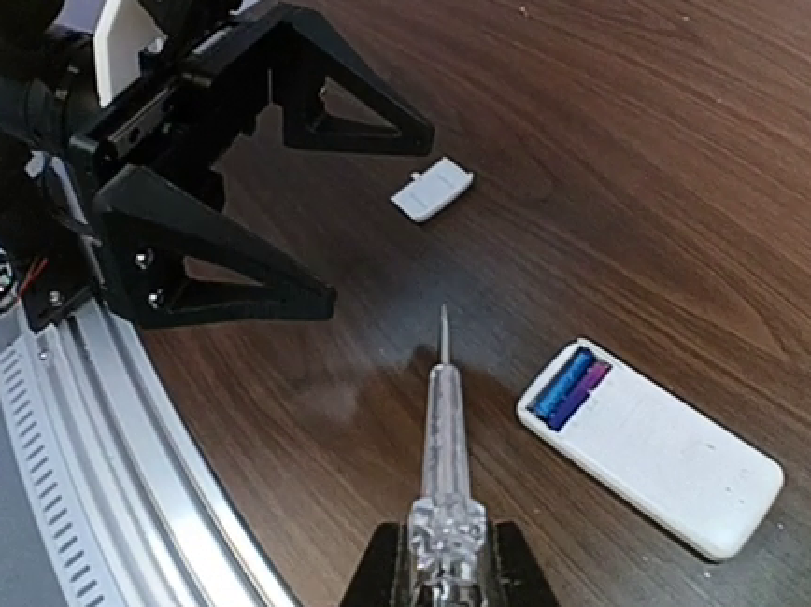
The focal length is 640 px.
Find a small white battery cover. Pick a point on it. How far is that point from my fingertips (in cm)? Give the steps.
Where the fingertips would meet: at (447, 551), depth ≈ 9.2 cm
Small white battery cover: at (430, 189), depth ≈ 42.4 cm
Forward = object depth - fingertip depth = 42.4 - 9.2 = 33.2 cm
Right of the fingertips ≈ -0.6 cm
Down from the fingertips ≈ -7.0 cm
Straight-line distance = √(forward² + right² + down²) = √(33.2² + (-0.6)² + (-7.0)²) = 33.9 cm
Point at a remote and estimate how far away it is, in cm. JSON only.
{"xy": [660, 452], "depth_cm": 27.0}
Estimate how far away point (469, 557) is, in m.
0.081
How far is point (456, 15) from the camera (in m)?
0.557
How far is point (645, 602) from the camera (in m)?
0.241
